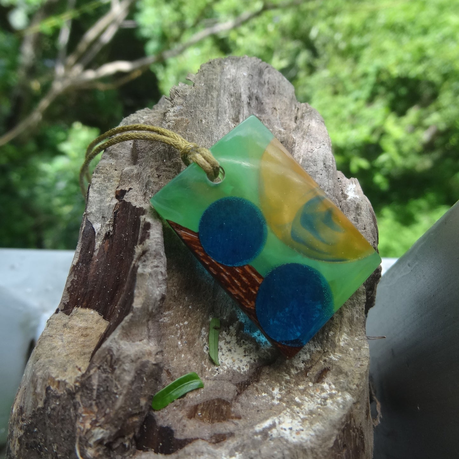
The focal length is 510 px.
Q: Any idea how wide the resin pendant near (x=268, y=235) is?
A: 28 mm
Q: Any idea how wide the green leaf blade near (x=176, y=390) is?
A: 3 mm
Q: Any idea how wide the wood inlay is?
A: 7 mm
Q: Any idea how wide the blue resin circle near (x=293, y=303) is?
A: 16 mm
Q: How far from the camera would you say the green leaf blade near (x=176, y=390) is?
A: 96 mm
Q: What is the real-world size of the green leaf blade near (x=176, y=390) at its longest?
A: 10 mm
